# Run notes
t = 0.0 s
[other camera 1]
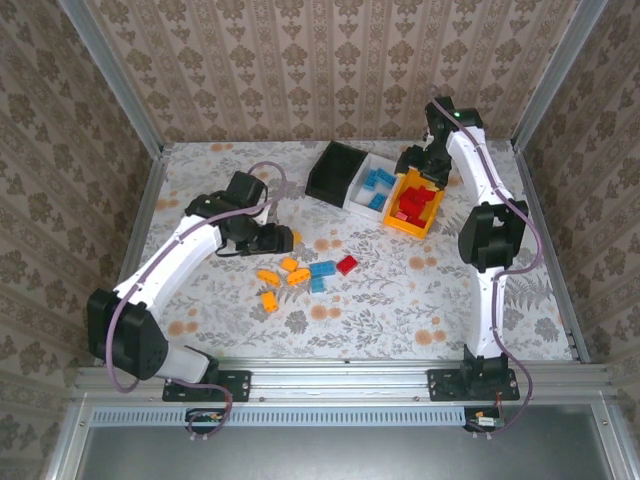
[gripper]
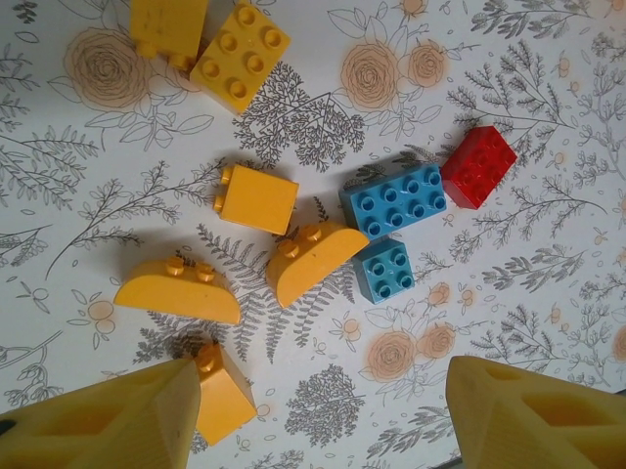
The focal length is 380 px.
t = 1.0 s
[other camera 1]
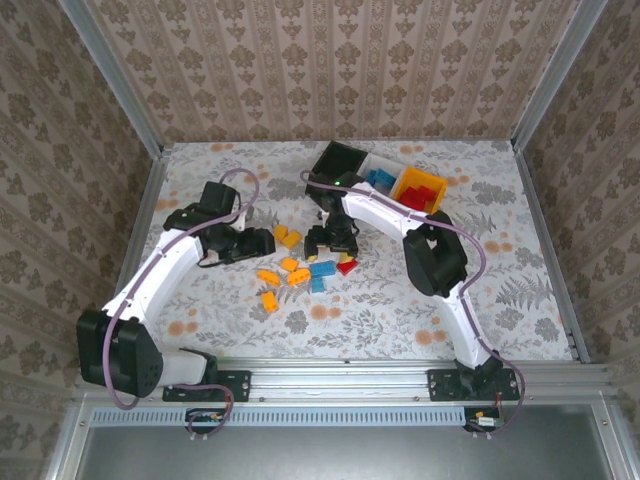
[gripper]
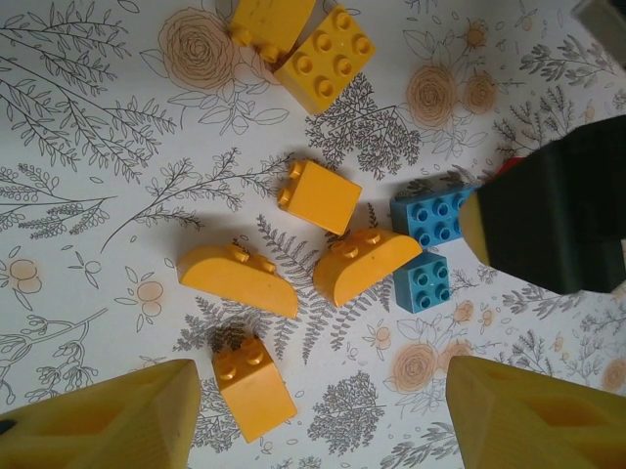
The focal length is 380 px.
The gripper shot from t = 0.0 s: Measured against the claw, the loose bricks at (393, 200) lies right.
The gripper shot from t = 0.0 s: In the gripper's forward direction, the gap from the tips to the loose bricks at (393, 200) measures 5.9 inches.
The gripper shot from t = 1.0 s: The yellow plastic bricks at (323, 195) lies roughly 5.4 inches from the fingertips.
